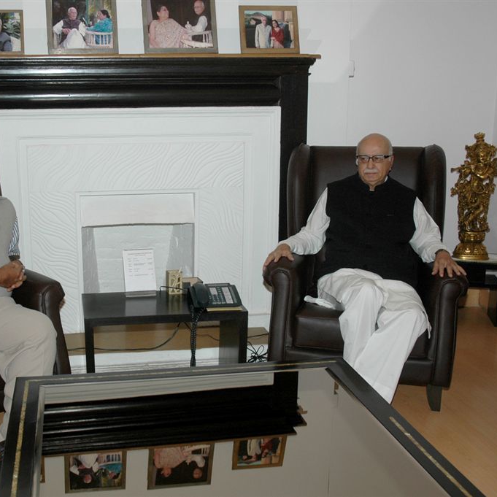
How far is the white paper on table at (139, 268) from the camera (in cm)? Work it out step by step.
Opposite edges: (139, 249), (139, 293)
Real span across the line of sight ≈ 21.5 cm
Span in the image = 293 - 249 = 44 px
Focal length ≈ 660 px
Depth = focal length * real span / span in the image = 660 * 21.5 / 44 = 322.5 cm
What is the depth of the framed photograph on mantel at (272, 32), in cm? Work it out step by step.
Opposite edges: (239, 29), (298, 29)
Real span across the line of sight ≈ 32.3 cm
Span in the image = 298 - 239 = 59 px
Depth = focal length * real span / span in the image = 660 * 32.3 / 59 = 361.3 cm
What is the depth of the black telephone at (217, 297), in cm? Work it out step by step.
Opposite edges: (186, 296), (239, 296)
Real span across the line of sight ≈ 24.4 cm
Span in the image = 239 - 186 = 53 px
Depth = focal length * real span / span in the image = 660 * 24.4 / 53 = 303.8 cm
